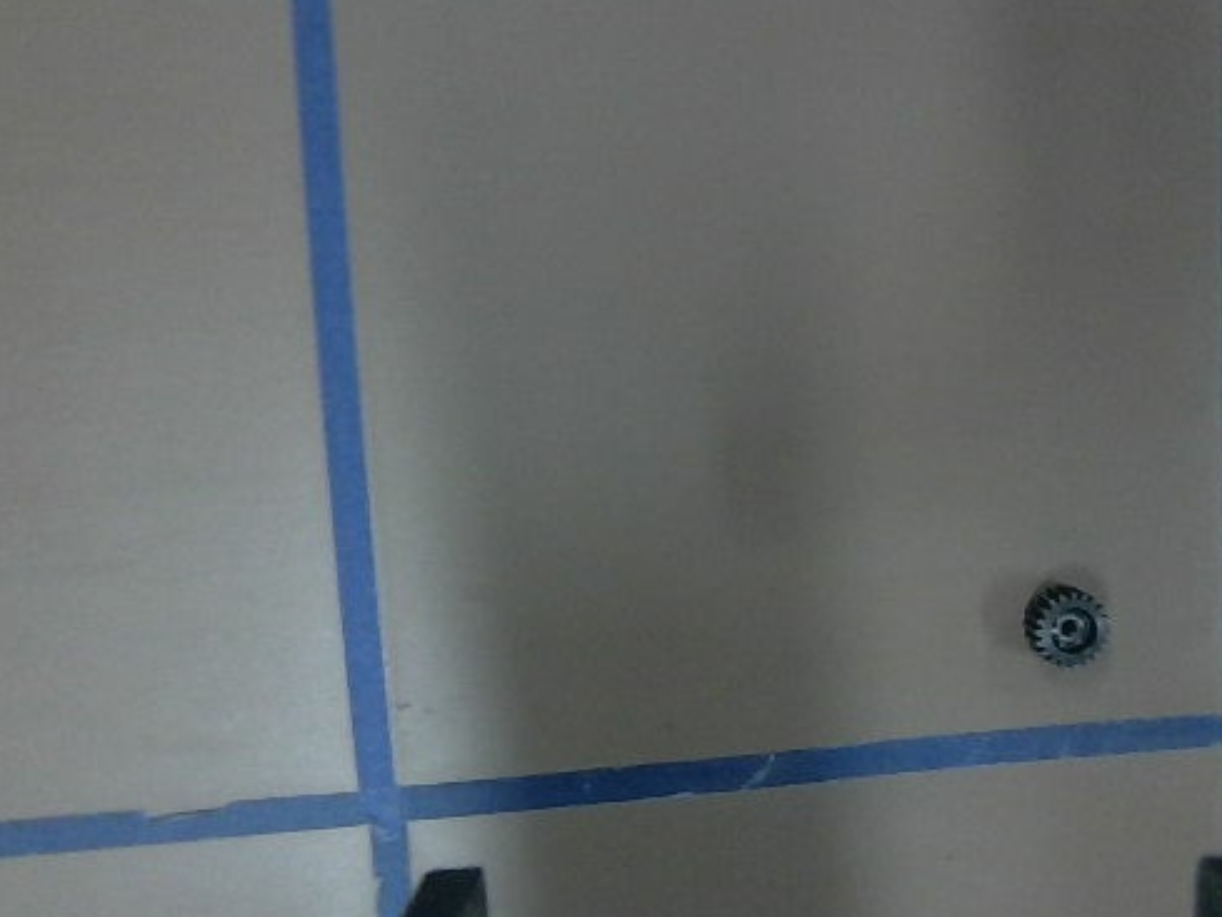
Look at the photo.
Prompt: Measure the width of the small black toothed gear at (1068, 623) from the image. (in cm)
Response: 2.4cm

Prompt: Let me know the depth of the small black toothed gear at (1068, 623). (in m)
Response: 0.340m

